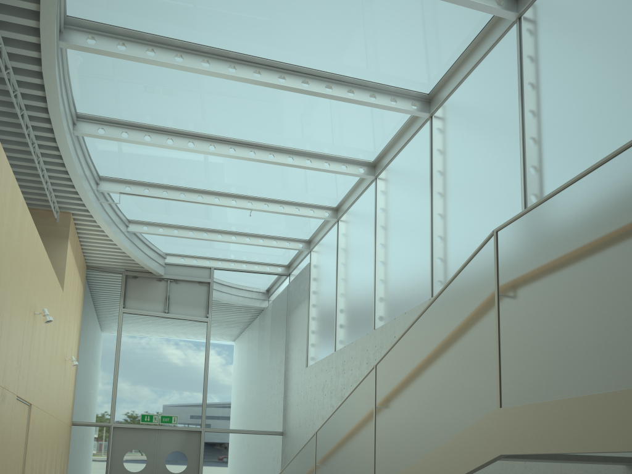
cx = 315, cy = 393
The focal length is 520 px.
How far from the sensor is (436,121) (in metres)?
6.82

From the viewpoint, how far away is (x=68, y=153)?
23.1ft

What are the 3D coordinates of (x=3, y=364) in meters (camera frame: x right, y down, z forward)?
(-3.18, -0.30, 5.34)

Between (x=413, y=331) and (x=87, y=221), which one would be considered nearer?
(x=413, y=331)

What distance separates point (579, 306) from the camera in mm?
2327

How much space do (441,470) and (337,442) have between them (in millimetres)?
1862

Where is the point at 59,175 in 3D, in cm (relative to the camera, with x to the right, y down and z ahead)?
(-379, -322, 774)

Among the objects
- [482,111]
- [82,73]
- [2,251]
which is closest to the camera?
[2,251]

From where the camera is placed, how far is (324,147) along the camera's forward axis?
8029mm

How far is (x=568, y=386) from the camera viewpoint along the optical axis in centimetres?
235

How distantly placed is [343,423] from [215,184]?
6.07m

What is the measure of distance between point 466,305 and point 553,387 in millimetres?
893

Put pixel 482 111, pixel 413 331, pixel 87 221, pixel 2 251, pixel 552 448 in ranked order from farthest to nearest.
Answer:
pixel 87 221, pixel 482 111, pixel 2 251, pixel 413 331, pixel 552 448

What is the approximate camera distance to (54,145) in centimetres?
697

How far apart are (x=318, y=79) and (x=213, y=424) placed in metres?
7.81

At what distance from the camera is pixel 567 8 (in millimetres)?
4723

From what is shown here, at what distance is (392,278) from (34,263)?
4.76m

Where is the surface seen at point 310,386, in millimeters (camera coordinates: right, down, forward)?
(-123, -166, 10998)

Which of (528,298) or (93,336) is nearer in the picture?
(528,298)

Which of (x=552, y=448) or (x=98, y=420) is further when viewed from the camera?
(x=98, y=420)

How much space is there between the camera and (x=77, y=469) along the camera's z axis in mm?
11238

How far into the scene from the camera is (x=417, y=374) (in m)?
3.65

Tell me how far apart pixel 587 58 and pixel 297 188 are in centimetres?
558
